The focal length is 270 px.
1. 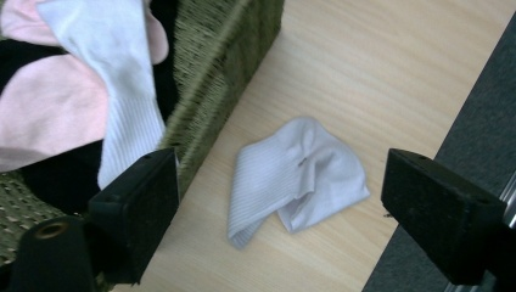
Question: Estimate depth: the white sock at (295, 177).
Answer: 22.0 cm

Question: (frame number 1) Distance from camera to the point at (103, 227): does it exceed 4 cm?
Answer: Yes

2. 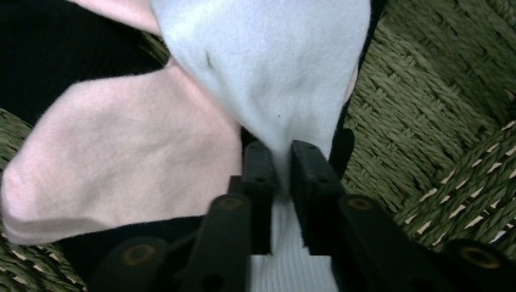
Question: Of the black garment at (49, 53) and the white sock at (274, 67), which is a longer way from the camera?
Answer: The black garment

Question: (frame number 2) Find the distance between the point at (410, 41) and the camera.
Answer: 13.2 cm

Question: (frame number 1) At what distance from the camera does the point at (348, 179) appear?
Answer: 23.9 cm

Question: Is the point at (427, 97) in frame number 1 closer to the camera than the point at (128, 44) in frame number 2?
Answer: No

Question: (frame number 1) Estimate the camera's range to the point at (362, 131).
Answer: 25.2 cm

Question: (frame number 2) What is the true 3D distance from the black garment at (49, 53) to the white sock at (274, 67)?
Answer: 11.3 cm

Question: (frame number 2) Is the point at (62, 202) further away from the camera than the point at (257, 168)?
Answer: Yes

